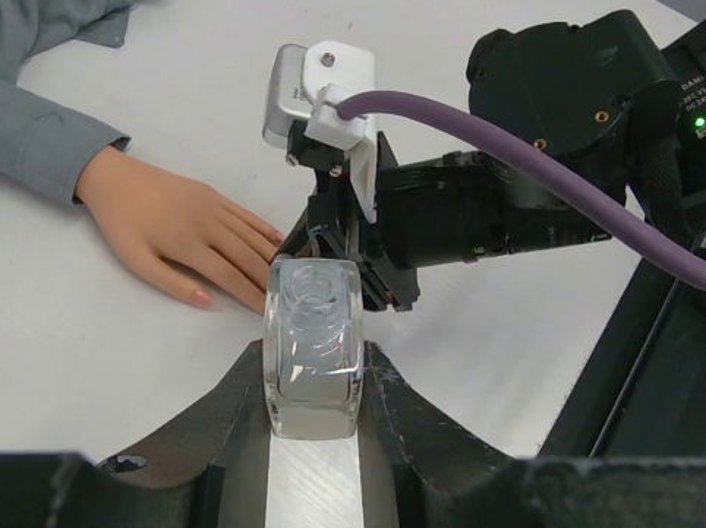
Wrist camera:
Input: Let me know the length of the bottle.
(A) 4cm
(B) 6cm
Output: (A) 4cm
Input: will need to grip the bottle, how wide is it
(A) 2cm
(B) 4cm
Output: (A) 2cm
